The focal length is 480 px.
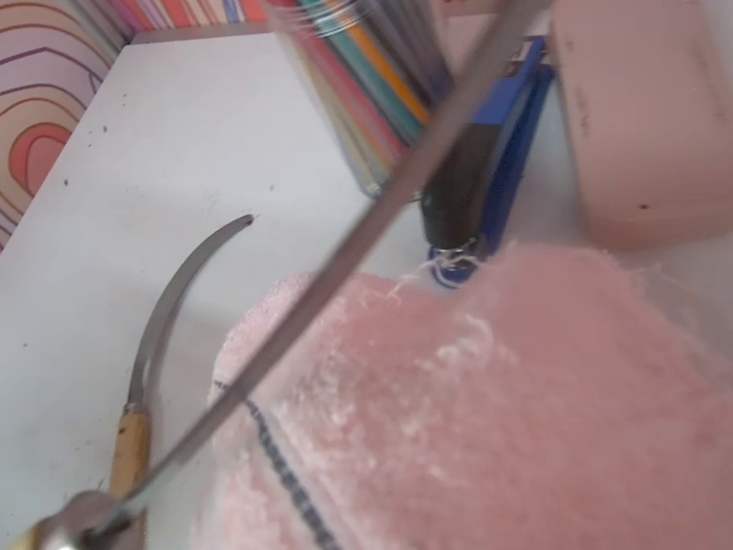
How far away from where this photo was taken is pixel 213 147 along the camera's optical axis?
1.460 feet

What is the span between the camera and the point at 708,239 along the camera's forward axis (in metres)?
0.27

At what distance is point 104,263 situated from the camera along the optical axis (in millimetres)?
428

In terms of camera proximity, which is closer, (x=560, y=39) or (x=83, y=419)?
(x=560, y=39)

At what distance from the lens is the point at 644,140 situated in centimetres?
27.3

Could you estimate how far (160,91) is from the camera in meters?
0.52

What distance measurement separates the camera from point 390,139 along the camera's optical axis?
0.29 m

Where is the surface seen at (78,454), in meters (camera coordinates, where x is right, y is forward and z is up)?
(-0.225, 0.344, -0.130)

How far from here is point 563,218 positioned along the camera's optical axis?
301mm

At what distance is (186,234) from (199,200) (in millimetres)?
32

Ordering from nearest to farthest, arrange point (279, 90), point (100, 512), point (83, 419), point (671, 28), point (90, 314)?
point (100, 512)
point (671, 28)
point (83, 419)
point (90, 314)
point (279, 90)

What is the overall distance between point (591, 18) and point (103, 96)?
20.69 inches

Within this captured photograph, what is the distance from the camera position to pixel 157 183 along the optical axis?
45.1 centimetres

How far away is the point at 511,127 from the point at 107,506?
0.28 meters

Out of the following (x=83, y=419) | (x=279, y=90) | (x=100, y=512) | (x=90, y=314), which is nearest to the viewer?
(x=100, y=512)

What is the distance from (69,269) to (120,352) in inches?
5.24

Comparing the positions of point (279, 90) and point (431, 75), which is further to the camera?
point (279, 90)

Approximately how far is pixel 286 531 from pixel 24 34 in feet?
2.29

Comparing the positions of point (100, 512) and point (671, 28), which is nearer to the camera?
point (100, 512)

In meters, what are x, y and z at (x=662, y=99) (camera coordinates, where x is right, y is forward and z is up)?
(0.150, 0.280, 0.085)

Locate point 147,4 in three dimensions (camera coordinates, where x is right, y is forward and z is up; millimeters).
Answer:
(-280, 578, 320)

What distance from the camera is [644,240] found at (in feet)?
0.90

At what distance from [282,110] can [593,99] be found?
25.1 centimetres
